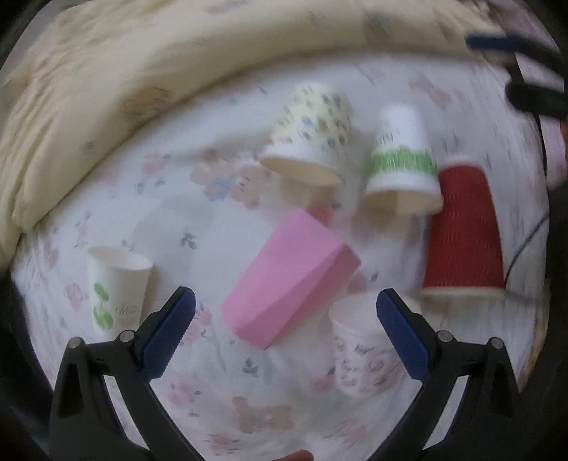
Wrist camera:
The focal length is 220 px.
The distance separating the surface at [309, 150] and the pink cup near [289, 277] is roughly 81 mm.
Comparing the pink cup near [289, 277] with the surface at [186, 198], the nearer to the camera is the pink cup near [289, 277].
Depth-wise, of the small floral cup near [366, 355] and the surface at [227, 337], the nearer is the small floral cup near [366, 355].
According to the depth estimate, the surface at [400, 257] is 182 mm from the camera.
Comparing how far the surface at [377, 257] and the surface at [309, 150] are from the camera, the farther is the surface at [377, 257].
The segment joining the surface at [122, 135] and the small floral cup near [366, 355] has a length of 316 mm.
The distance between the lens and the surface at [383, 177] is 143 mm.
